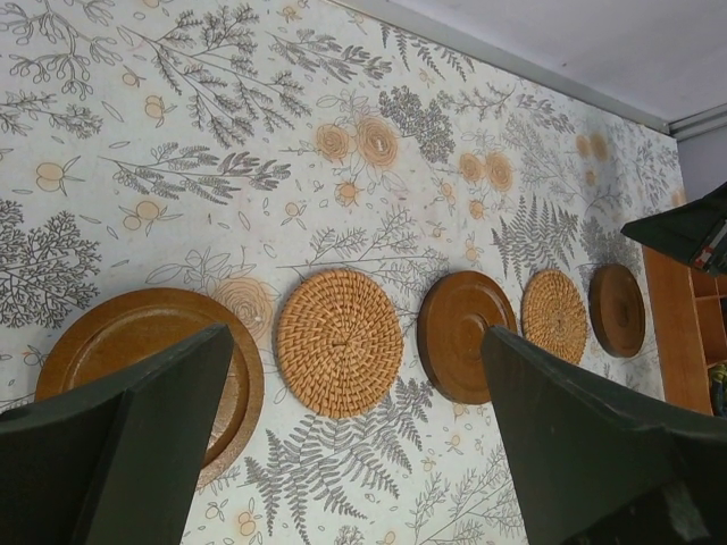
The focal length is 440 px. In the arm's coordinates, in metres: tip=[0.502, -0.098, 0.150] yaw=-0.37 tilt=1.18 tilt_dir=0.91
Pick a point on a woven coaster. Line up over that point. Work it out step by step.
Woven coaster: pixel (339, 334)
Where the gripper would land: (224, 349)
Gap right in the picture ≈ 0.073 m
Gap up in the picture ≈ 0.012 m
Picture right, in the arm's axes = (cos(yaw), sin(yaw)) = (cos(-0.37), sin(-0.37)) = (0.932, -0.362)
Picture up, in the arm's axes = (-sin(yaw), cos(yaw)) = (0.362, 0.932)
Move = gap right × picture right + gap up × picture up = 0.073 × (0.932, -0.362) + 0.012 × (0.362, 0.932) = (0.072, -0.015) m
New position = tip + move = (0.502, -0.098) + (0.072, -0.015) = (0.574, -0.113) m
Distance to move = √(0.072² + (-0.015)²) = 0.074 m
Already lined up (within 0.02 m)? 0.074 ≥ 0.02, so no
